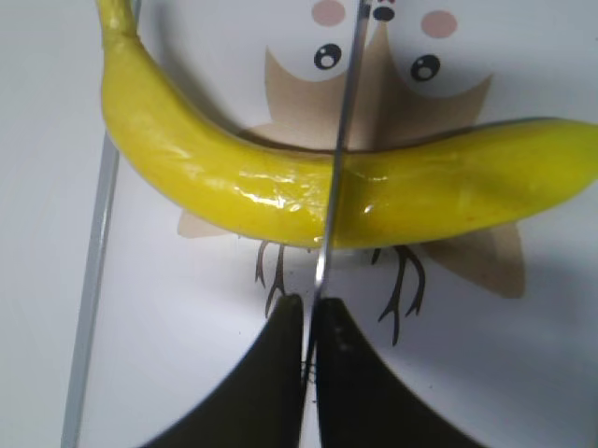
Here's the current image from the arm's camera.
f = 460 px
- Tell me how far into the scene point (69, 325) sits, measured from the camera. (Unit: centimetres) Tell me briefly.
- From the lens, point (69, 325) is about 19.2 cm away.
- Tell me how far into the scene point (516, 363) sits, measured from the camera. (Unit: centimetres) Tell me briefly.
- From the lens, point (516, 363) is about 16.9 cm away.
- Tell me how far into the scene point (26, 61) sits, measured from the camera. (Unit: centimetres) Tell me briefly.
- From the lens, point (26, 61) is about 19.4 cm away.
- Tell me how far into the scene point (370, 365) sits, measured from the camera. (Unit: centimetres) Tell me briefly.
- From the lens, point (370, 365) is about 8.4 cm away.
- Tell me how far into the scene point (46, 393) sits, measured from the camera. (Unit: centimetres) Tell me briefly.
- From the lens, point (46, 393) is about 19.7 cm away.
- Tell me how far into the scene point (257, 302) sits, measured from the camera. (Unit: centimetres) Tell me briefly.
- From the lens, point (257, 302) is about 18.0 cm away.
